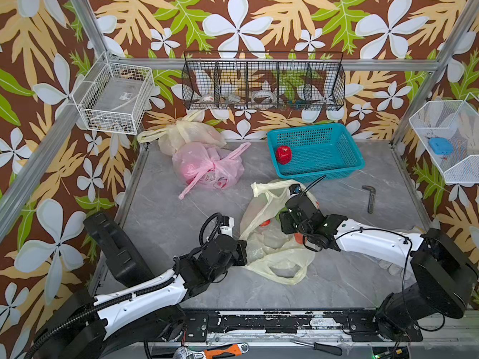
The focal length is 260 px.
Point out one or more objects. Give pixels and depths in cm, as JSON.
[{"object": "pink plastic bag", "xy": [213, 168], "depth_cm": 101.1}, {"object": "grey allen key", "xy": [372, 190], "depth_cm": 105.3}, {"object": "blue object in basket", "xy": [440, 145], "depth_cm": 84.9}, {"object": "black wire basket", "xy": [218, 79], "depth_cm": 97.9}, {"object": "black handled screwdriver", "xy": [333, 349], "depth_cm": 71.4}, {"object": "pale yellow bag at back", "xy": [189, 128], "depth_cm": 107.0}]
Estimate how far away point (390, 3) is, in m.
0.806
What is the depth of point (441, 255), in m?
0.496
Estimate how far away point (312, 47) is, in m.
0.916
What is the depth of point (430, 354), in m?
0.722
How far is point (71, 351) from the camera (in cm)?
41.1
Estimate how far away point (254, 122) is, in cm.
118.0
